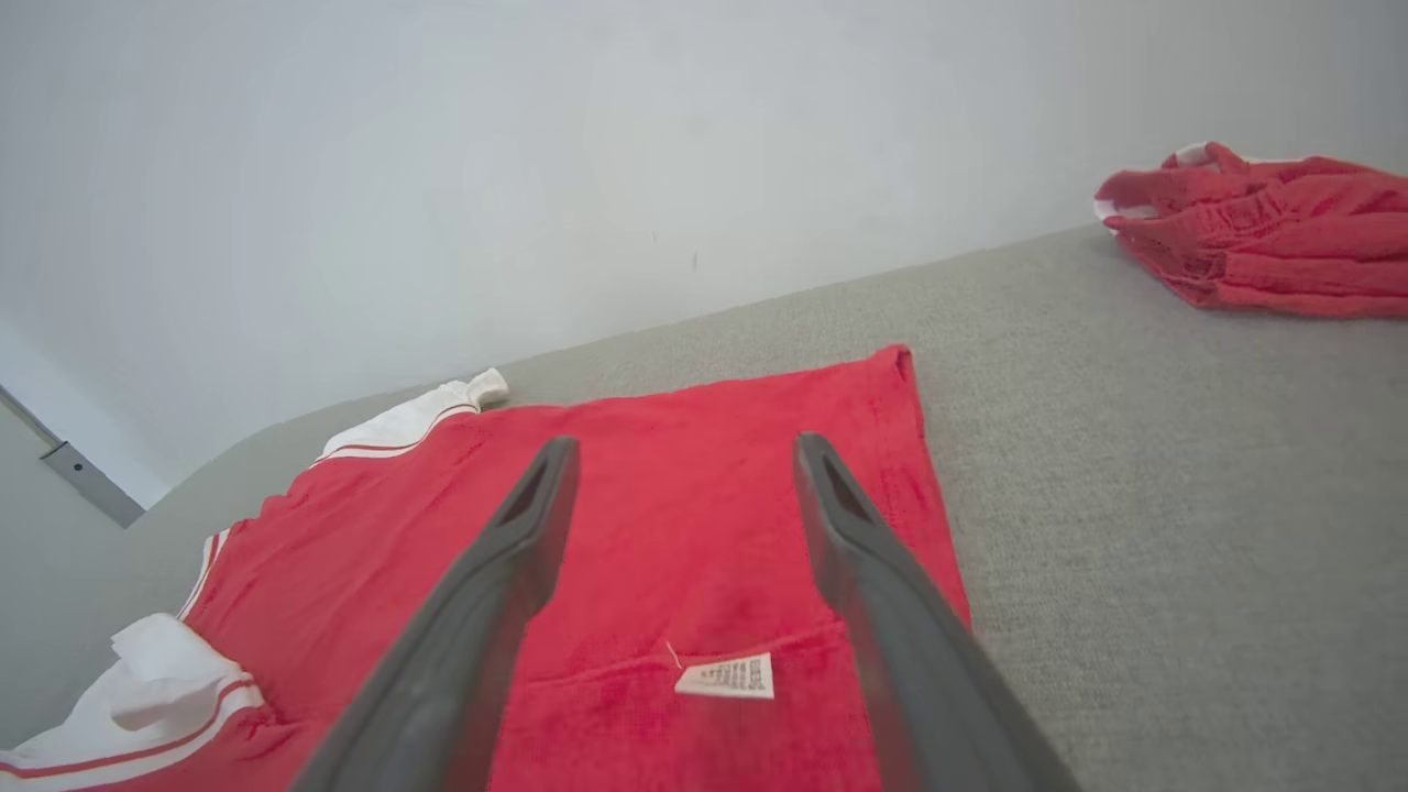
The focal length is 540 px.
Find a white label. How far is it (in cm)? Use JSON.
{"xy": [735, 678], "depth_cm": 16.9}
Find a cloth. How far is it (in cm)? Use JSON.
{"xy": [1263, 234], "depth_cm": 23.6}
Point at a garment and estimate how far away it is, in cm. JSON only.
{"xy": [686, 573], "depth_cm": 20.9}
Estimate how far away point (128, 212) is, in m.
0.662
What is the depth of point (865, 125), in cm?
50.5
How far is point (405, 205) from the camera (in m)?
0.610
